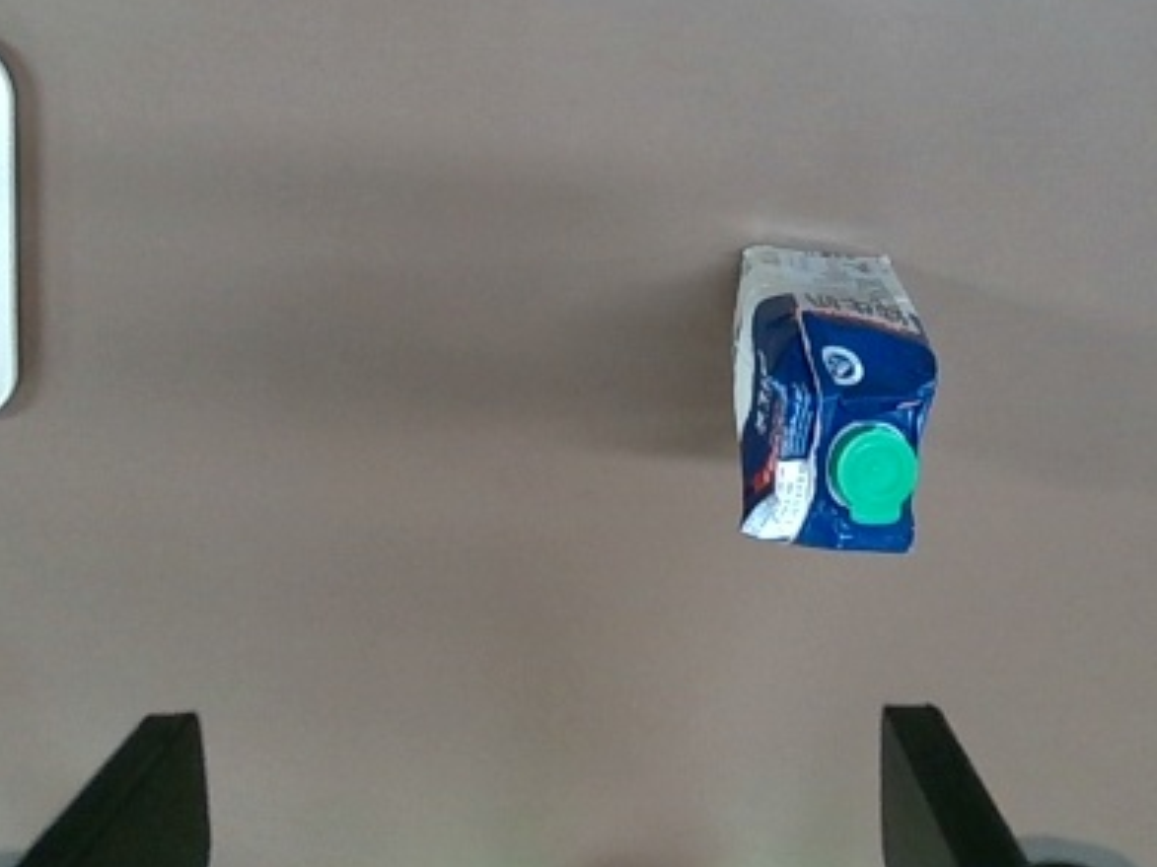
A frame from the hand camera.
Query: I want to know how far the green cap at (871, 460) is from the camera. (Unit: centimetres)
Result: 41.6 centimetres
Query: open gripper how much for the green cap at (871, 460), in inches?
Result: 1.3 inches
